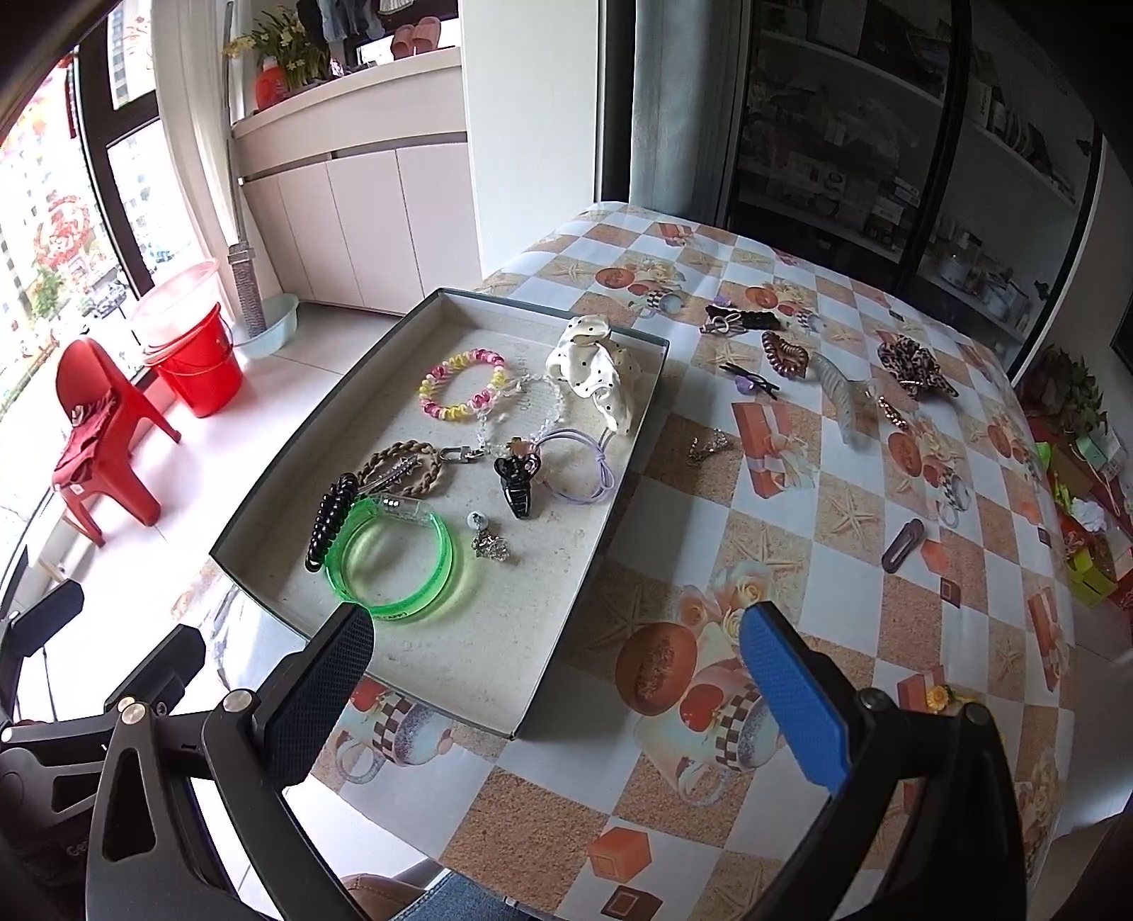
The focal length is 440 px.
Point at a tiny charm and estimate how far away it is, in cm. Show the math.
Location: (489, 545)
Edge pixels: (467, 517), (500, 561)
Apparent span = √((500 - 467)² + (561 - 517)²) = 55 px
Real span ≈ 3.2 cm
Depth = focal length · real span / apparent span = 440 · 3.2 / 55 = 25.6 cm
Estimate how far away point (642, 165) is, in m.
0.539
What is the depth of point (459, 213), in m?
0.888
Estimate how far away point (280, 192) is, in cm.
97.8
